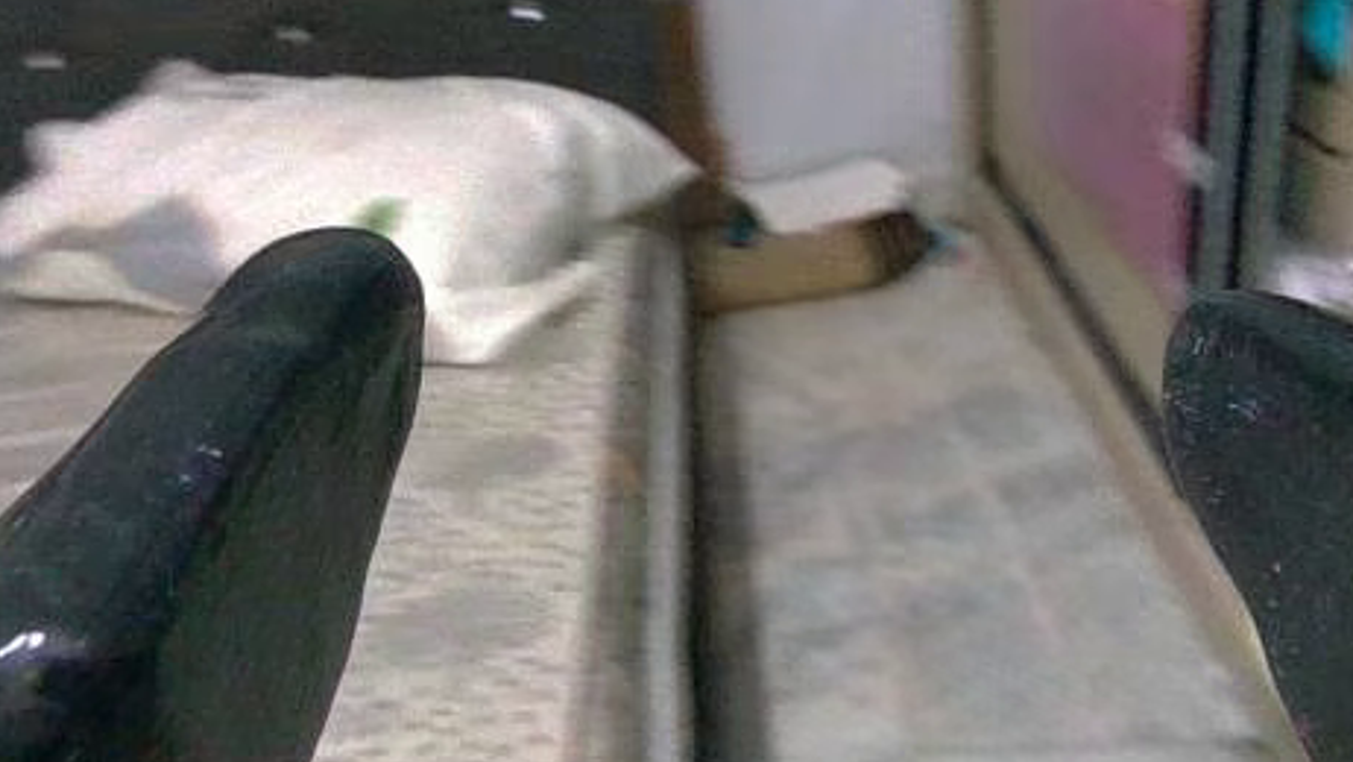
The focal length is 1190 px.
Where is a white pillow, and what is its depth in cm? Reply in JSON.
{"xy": [341, 197], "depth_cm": 96.9}
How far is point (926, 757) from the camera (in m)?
0.999
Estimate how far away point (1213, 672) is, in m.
1.035
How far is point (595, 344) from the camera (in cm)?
92.6
